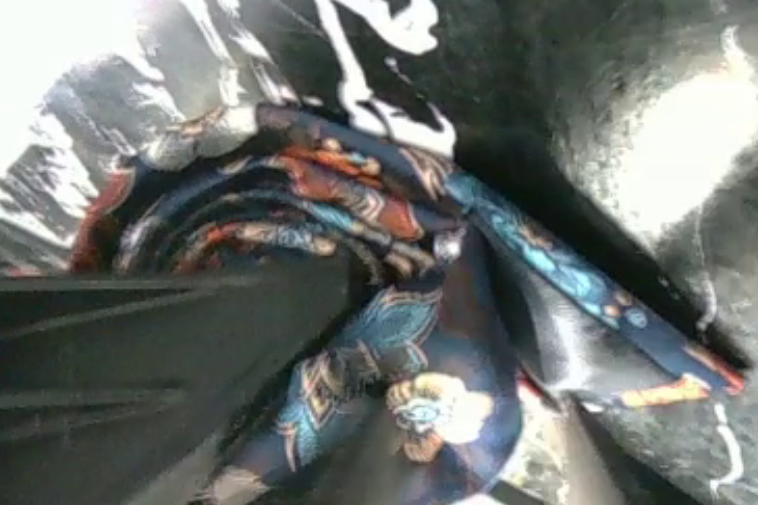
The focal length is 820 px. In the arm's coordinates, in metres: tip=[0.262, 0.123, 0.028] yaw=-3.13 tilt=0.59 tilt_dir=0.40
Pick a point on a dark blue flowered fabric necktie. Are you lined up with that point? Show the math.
Dark blue flowered fabric necktie: at (244, 185)
Spot straight below the gripper: (476, 403)
Gap right in the picture ~ -0.060 m
Gap up in the picture ~ 0.011 m
Picture right, in the arm's axes = (cos(yaw), sin(yaw)) = (cos(-3.13), sin(-3.13)) = (-1.000, -0.012)
Picture up, in the arm's axes = (-sin(yaw), cos(yaw)) = (0.012, -1.000)
Move = gap right * picture right + gap up * picture up = -0.060 * (-1.000, -0.012) + 0.011 * (0.012, -1.000) = (0.060, -0.010) m
Goal = tip + move = (0.262, 0.123) + (0.060, -0.010) = (0.322, 0.113) m
Length of the move = sqrt(0.060**2 + (-0.010)**2) = 0.061 m
Lined up (within 0.02 m)? 0.061 >= 0.02, so no
